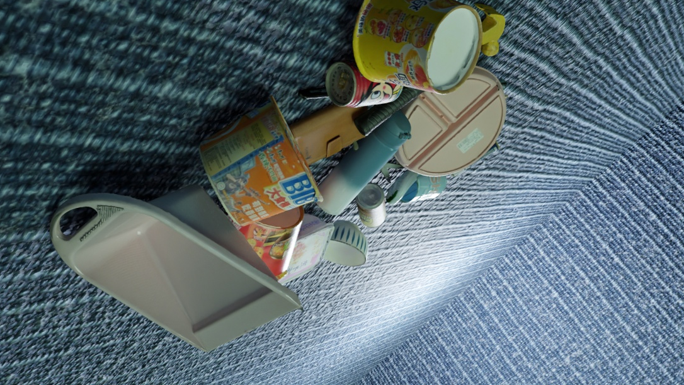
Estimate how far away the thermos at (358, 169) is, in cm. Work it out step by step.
Edge pixels: (405, 116), (320, 208)
Physical size across the view ≈ 21.4 cm
Size in pixels = sqrt((405 - 320)^2 + (208 - 116)^2) = 125 px
Focal length ≈ 580 px
Distance from the camera = focal length * physical size / size in pixels = 580 * 21.4 / 125 = 99.3 cm
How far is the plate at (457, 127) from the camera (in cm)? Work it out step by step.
Edge pixels: (402, 111), (506, 111)
Physical size across the view ≈ 18.5 cm
Size in pixels = 506 - 402 = 104 px
Distance from the camera = focal length * physical size / size in pixels = 580 * 18.5 / 104 = 103.2 cm
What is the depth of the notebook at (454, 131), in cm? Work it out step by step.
Edge pixels: (397, 160), (499, 91)
Physical size across the view ≈ 24.3 cm
Size in pixels = sqrt((499 - 397)^2 + (160 - 91)^2) = 123 px
Distance from the camera = focal length * physical size / size in pixels = 580 * 24.3 / 123 = 114.6 cm
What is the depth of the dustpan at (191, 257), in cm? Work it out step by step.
Edge pixels: (92, 193), (225, 344)
Physical size across the view ≈ 25.3 cm
Size in pixels = sqrt((225 - 92)^2 + (344 - 193)^2) = 201 px
Distance from the camera = focal length * physical size / size in pixels = 580 * 25.3 / 201 = 73.0 cm
